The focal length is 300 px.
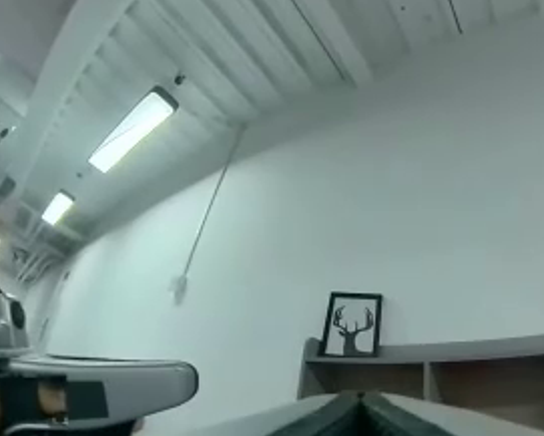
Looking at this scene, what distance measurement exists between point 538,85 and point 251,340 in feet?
5.170

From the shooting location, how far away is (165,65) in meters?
2.255

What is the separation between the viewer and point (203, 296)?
5.135 ft

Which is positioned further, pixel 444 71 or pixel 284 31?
pixel 284 31

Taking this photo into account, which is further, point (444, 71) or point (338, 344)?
point (444, 71)

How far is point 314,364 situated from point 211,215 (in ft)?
4.589

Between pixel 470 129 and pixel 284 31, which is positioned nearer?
pixel 470 129

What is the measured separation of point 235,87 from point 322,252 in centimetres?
166.3

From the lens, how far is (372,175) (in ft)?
3.995

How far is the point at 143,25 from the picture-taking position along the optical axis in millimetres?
2006

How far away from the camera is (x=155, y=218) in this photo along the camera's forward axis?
2.772 metres

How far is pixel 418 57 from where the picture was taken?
1545 millimetres

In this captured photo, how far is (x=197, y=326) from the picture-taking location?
146.4 cm

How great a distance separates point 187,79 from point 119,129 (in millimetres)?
645

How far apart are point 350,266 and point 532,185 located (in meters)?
0.673

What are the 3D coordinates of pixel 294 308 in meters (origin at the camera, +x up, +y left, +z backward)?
(-0.335, -0.074, -1.103)

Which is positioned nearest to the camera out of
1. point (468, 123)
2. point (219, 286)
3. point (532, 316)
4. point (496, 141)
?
point (532, 316)

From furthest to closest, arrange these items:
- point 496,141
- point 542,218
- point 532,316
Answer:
point 496,141
point 542,218
point 532,316

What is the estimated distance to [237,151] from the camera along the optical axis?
2325mm

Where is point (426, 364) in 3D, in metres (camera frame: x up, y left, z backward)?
(-0.307, -0.309, -0.526)

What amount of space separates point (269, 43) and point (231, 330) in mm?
1762

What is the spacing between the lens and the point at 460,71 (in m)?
1.239

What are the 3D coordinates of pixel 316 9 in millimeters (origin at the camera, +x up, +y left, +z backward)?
(1078, -172, -1419)
